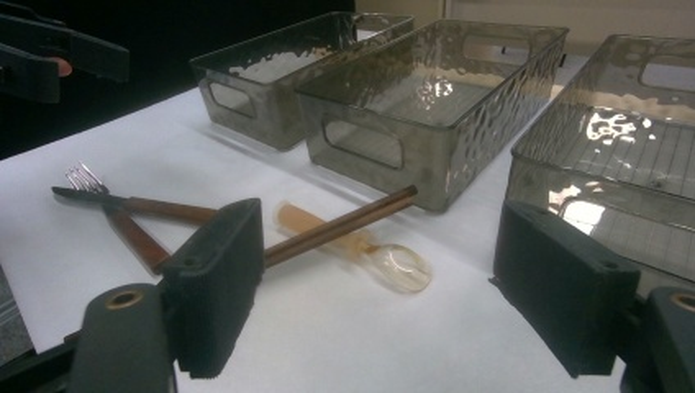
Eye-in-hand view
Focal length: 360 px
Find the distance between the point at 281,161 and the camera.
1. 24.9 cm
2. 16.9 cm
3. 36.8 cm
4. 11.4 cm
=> 3.
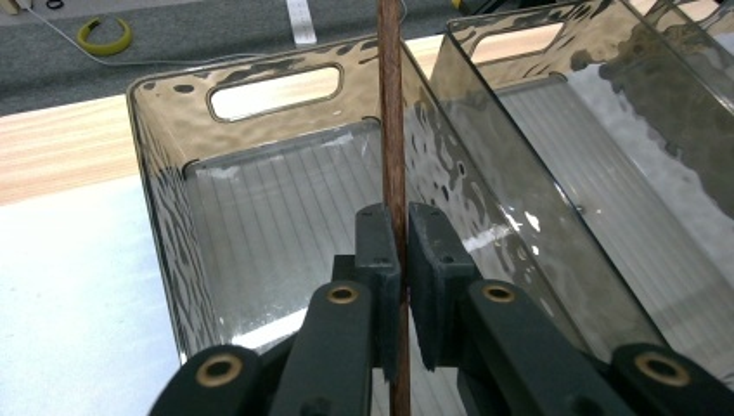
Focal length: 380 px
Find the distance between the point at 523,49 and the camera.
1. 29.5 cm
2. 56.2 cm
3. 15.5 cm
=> 1.
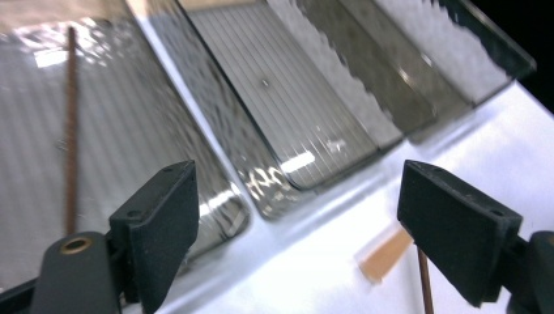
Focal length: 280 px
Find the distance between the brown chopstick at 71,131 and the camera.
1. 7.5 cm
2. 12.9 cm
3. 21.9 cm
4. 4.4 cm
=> 3.
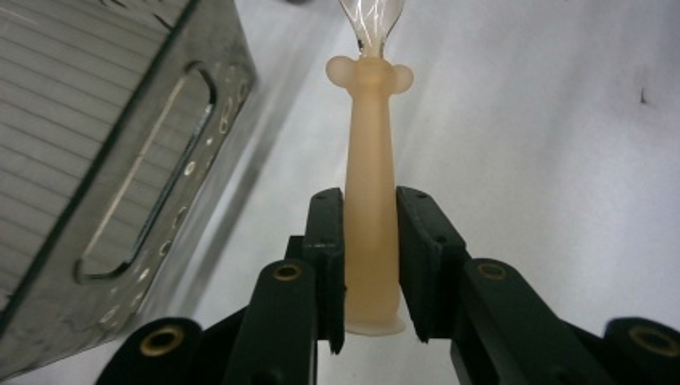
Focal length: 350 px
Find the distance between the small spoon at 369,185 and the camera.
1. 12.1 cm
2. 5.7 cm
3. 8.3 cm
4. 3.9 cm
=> 3.
